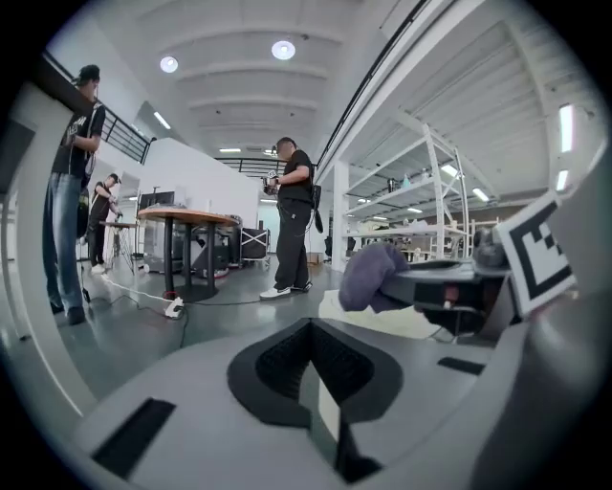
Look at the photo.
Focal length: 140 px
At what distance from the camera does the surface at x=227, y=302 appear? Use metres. 1.120 metres
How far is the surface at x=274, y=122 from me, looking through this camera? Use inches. 195.1 inches
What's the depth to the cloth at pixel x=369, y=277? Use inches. 5.9 inches
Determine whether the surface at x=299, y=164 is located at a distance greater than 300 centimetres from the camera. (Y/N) N
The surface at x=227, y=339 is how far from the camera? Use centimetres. 65.9 centimetres
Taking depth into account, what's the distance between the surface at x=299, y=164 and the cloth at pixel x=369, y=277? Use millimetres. 1480 millimetres
